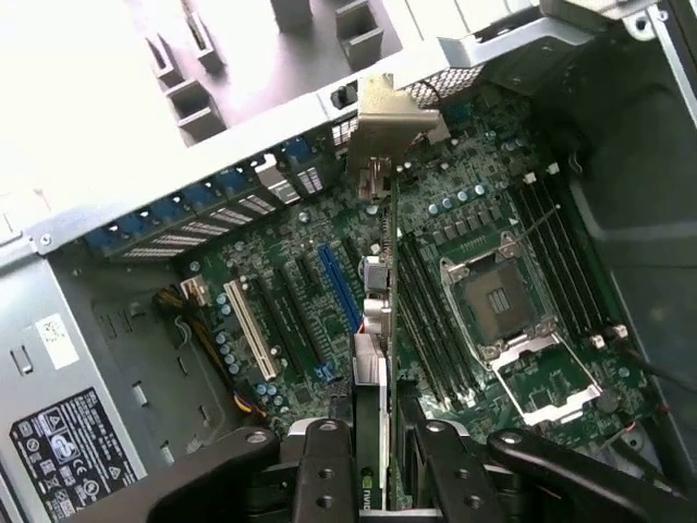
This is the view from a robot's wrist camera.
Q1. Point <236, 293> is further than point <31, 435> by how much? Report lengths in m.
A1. 0.129

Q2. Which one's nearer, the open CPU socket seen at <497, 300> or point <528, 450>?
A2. point <528, 450>

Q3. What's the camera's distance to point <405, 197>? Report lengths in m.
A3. 0.356

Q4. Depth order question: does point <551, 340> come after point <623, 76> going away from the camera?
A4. yes

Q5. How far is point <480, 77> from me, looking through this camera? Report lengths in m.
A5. 0.307

